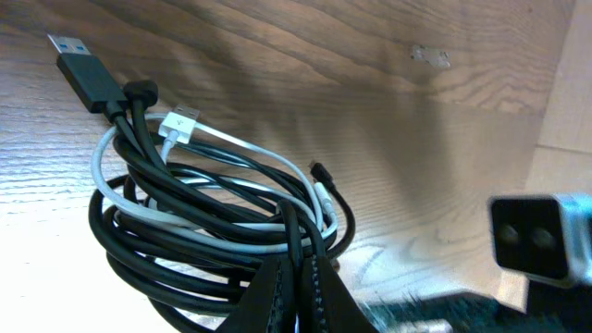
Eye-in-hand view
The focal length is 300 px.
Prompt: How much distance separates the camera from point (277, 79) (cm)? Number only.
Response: 21.6

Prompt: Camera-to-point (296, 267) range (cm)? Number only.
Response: 8.9

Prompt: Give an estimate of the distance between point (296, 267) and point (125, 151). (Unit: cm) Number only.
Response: 7.2

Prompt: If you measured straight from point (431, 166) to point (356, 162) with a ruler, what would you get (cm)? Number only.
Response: 15.0

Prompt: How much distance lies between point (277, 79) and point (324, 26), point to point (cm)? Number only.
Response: 5.9

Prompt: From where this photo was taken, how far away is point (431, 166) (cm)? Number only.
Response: 38.7

